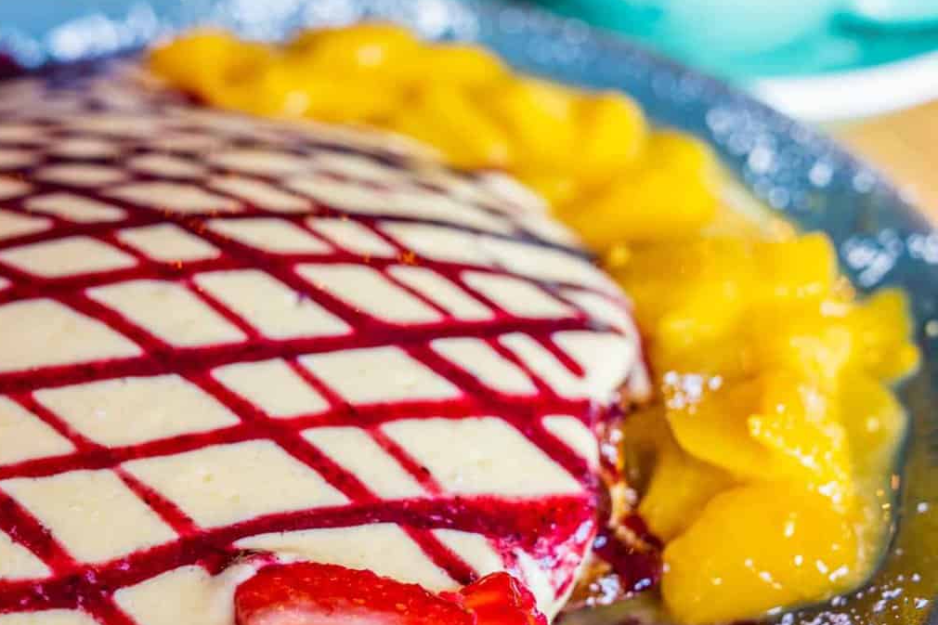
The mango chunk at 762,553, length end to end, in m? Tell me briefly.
At full length, the mango chunk at 762,553 measures close to 0.032 metres.
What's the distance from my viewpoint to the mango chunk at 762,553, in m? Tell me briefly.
The distance between the lens and the mango chunk at 762,553 is 0.349 metres.
